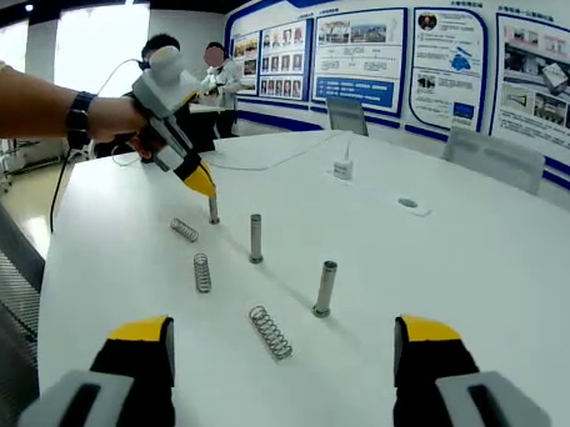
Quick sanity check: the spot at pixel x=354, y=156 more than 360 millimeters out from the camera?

yes

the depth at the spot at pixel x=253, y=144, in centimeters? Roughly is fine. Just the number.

85

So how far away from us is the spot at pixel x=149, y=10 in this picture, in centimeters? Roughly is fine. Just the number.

307

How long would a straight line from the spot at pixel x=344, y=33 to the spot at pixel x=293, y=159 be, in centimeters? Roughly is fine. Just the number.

237

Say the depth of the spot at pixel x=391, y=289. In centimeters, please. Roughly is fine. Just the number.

26

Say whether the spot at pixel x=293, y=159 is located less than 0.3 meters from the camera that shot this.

no

